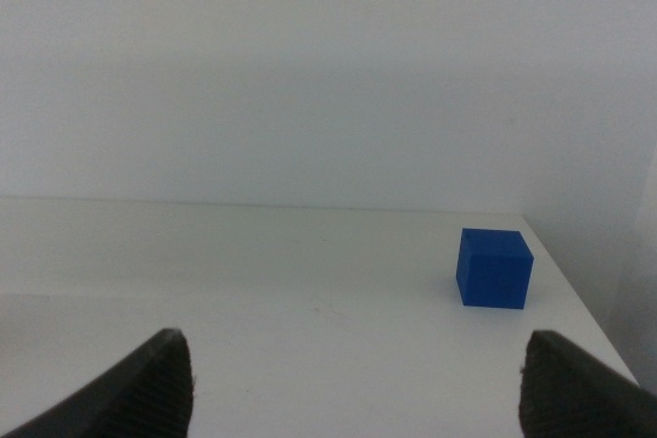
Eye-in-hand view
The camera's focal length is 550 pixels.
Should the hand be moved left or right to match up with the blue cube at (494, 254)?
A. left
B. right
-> B
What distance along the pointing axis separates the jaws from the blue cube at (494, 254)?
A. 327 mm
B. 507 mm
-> A
